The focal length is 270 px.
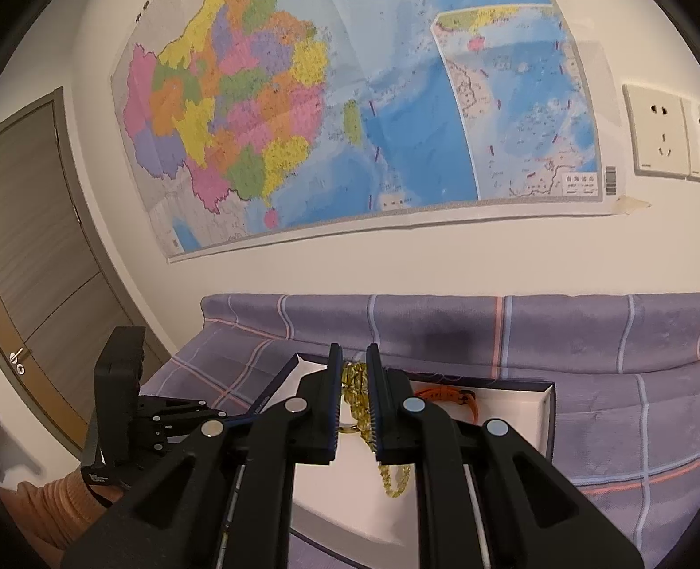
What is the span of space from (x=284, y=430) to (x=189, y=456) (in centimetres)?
2.8

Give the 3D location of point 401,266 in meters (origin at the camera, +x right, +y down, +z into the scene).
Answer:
(0.062, -0.022, 0.326)

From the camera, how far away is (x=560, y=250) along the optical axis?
0.218m

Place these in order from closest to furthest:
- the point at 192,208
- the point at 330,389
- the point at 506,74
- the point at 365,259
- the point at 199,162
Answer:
the point at 330,389, the point at 506,74, the point at 365,259, the point at 199,162, the point at 192,208

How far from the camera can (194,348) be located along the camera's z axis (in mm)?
486

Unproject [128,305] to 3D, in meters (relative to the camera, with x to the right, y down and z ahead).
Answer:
(-1.194, 0.116, 1.104)

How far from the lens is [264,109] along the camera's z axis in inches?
10.87

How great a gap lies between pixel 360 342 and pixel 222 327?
12.60 inches

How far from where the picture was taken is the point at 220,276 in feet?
1.822

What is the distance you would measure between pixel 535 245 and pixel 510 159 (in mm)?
93

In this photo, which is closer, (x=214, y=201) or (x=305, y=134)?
(x=305, y=134)

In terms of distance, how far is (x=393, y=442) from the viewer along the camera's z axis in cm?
6.6

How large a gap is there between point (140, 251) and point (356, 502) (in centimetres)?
105.1

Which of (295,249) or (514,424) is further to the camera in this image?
(295,249)

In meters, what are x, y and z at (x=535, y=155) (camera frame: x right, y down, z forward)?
(0.168, -0.117, 0.183)

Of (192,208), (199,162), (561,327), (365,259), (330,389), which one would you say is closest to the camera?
(330,389)

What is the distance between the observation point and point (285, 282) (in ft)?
1.475

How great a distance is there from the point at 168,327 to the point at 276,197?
3.916 feet

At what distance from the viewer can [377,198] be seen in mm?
287

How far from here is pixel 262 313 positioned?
1.600 feet

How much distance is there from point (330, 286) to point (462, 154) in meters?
0.260

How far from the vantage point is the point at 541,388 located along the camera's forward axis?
0.185 m
